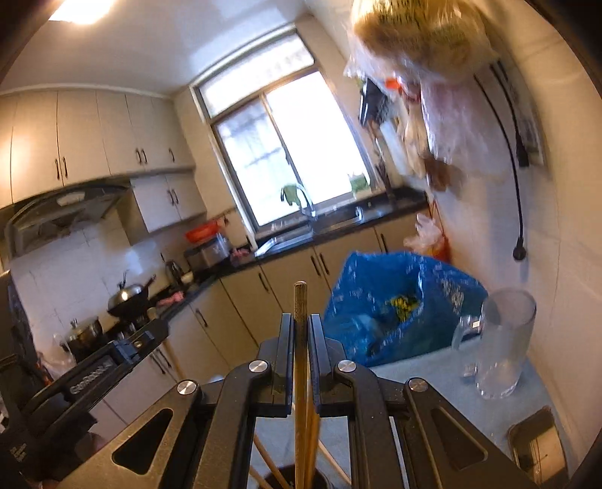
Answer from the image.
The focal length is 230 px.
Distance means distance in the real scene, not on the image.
straight-line distance point 251,96 to point 101,237:
1.68m
relative depth point 287,76 wrt point 131,119:
0.32m
depth reading for point 251,96:
1.64m
